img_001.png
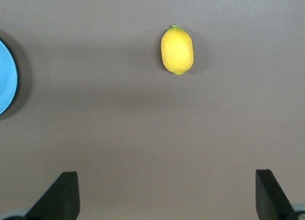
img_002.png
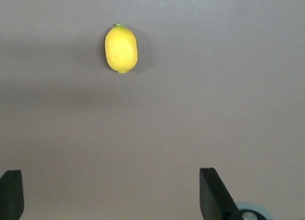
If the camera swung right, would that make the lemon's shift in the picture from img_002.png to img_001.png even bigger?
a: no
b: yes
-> a
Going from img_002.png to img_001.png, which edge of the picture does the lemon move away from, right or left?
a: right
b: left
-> b
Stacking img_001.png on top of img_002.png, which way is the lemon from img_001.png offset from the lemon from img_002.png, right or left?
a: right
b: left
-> a
